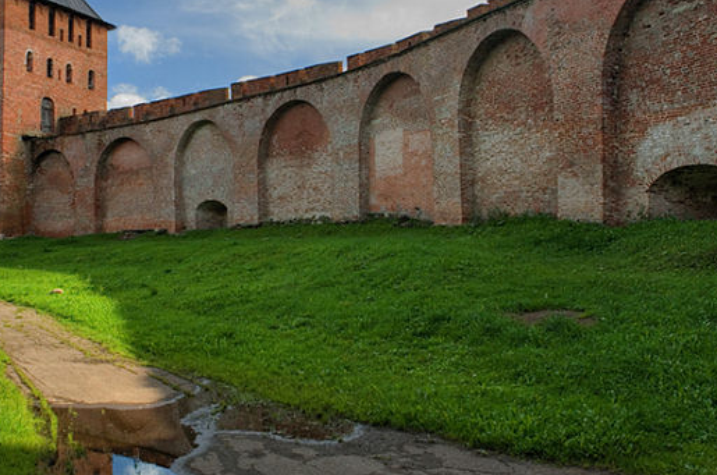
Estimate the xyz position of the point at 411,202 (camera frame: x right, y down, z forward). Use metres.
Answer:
(1.31, -0.89, 18.22)

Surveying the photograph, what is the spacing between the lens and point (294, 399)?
663cm

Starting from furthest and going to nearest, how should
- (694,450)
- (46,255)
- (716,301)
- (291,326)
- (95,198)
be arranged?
1. (95,198)
2. (46,255)
3. (291,326)
4. (716,301)
5. (694,450)

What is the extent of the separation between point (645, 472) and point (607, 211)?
29.7 feet

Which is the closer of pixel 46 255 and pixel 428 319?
pixel 428 319

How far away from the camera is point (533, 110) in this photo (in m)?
15.0

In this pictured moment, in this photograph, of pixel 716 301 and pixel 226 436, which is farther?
pixel 716 301

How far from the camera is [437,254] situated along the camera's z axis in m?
11.3

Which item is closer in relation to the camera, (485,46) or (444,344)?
(444,344)

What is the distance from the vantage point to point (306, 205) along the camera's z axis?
844 inches

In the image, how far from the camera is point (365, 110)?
19263mm

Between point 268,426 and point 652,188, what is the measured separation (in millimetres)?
9384

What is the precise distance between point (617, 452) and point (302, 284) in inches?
268

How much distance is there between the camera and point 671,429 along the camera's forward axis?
538cm

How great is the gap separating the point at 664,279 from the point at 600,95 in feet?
17.6

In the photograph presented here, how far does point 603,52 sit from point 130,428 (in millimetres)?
10740

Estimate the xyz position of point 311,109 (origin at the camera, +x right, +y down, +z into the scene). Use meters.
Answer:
(-1.42, -3.84, 21.34)

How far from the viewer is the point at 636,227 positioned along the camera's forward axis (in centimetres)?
1198

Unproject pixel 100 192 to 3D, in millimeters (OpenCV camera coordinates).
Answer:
(-10251, -1777, 28260)

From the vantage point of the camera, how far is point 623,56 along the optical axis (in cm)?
1322

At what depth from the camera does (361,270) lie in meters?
11.4

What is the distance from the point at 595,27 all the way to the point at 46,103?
2497 cm

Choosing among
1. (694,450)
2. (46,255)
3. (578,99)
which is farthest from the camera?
(46,255)
